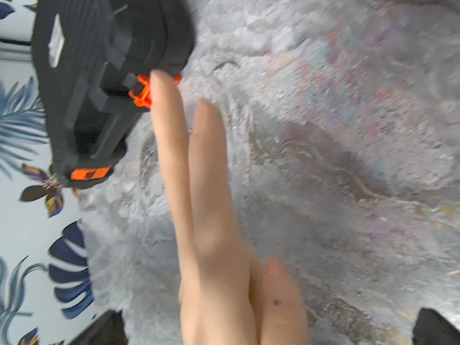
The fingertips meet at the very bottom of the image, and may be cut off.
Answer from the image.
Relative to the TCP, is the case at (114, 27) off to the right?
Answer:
no
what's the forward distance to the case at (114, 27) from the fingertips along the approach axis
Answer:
approximately 8.7 inches
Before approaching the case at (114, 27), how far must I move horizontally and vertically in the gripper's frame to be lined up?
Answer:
left 5.6 inches; up 2.6 inches
